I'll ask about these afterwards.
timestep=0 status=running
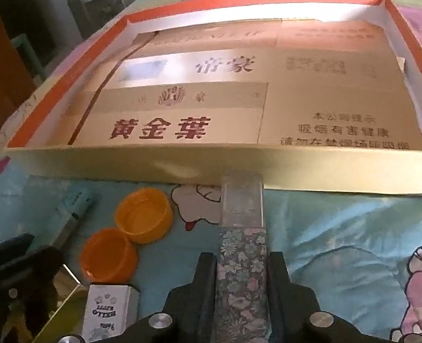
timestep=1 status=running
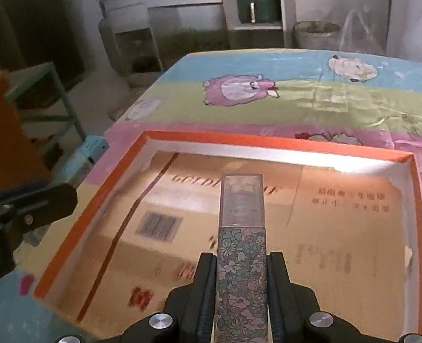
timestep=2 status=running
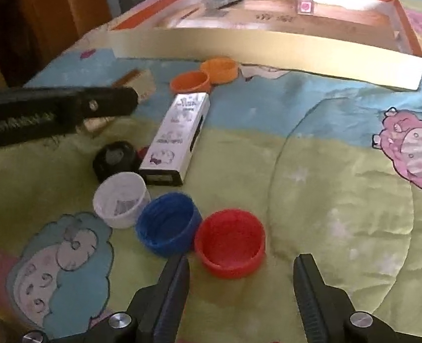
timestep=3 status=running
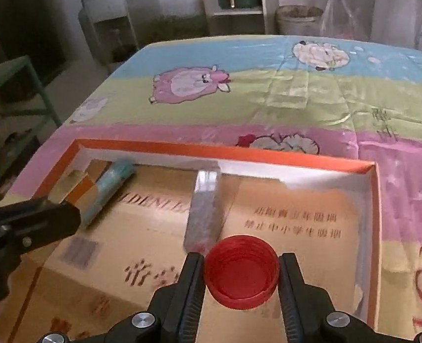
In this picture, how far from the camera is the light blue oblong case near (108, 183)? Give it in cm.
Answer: 27.7 centimetres
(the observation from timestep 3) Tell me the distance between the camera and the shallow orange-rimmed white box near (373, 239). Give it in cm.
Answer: 17.7 centimetres
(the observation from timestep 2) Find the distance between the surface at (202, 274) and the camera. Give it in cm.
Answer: 13.0 centimetres
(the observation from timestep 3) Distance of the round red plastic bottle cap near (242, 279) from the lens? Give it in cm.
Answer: 11.1 centimetres
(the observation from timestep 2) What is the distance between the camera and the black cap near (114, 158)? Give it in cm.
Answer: 17.6 centimetres
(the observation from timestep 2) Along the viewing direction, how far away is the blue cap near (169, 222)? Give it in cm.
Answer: 14.6 centimetres
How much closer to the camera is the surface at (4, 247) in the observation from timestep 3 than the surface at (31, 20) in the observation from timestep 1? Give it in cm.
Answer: 194.8 centimetres
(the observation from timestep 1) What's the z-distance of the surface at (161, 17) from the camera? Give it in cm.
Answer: 177.6 centimetres
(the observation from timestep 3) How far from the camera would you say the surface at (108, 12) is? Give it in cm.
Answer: 166.8 centimetres
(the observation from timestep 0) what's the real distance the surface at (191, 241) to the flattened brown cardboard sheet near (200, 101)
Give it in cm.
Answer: 10.8 centimetres
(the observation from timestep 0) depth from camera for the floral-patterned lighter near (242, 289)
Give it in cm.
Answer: 10.3 centimetres
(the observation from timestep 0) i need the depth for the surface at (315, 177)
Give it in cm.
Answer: 13.9 centimetres
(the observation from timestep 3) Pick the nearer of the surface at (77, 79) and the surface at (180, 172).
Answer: the surface at (180, 172)
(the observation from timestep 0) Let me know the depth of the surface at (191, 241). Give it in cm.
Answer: 14.8 centimetres
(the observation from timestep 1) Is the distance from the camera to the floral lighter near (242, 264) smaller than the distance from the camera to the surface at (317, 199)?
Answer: yes
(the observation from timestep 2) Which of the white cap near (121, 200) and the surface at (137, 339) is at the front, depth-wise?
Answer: the surface at (137, 339)
